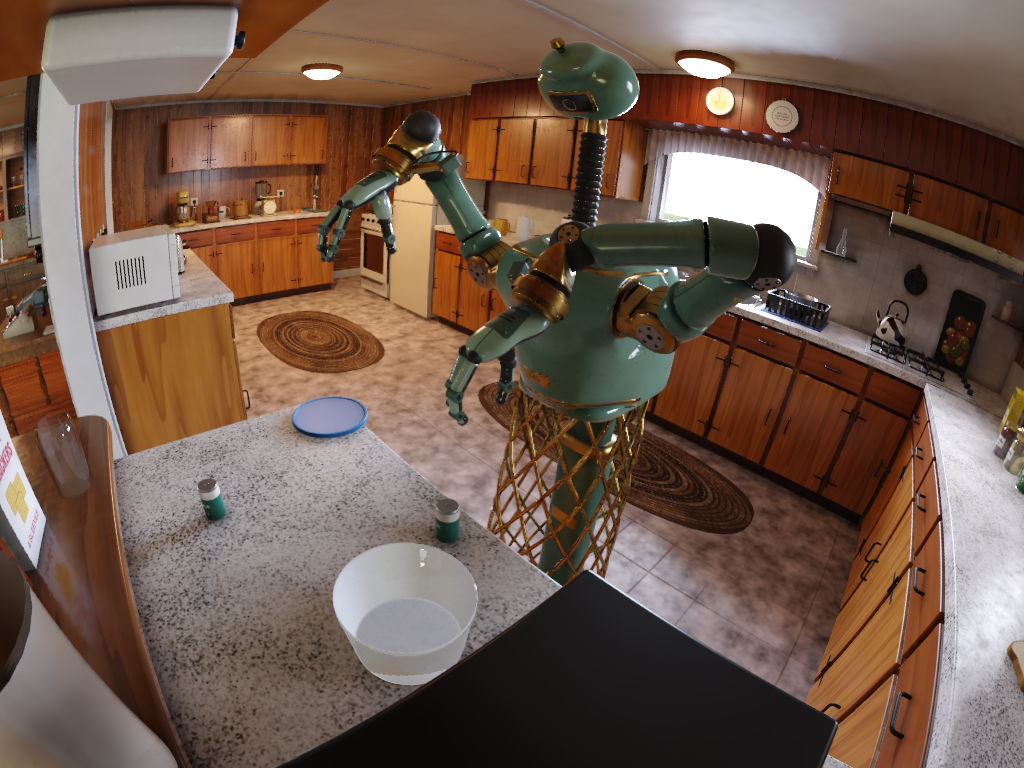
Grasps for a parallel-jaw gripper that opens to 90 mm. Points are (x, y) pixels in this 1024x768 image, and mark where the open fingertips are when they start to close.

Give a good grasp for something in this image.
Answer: [[428, 521], [466, 522]]

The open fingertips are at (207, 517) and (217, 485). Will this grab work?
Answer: Yes

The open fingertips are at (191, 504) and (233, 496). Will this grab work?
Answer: Yes

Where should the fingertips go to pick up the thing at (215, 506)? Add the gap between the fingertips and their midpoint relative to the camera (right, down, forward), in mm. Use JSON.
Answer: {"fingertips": [[195, 505], [228, 496]], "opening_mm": 53, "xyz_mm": [-439, 171, 575]}

